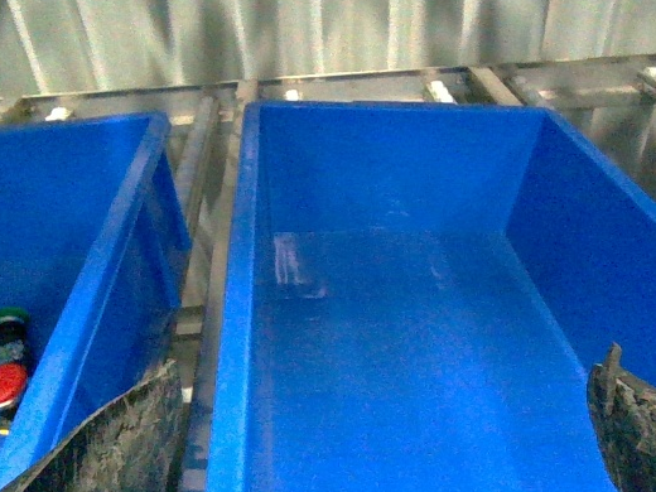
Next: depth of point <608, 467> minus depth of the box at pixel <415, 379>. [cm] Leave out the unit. -39.0
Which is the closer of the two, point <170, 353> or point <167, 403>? point <167, 403>
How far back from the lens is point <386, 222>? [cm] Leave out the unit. 65.6
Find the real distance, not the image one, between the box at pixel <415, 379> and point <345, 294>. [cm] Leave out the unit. 13.9
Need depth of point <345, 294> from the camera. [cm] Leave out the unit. 57.9
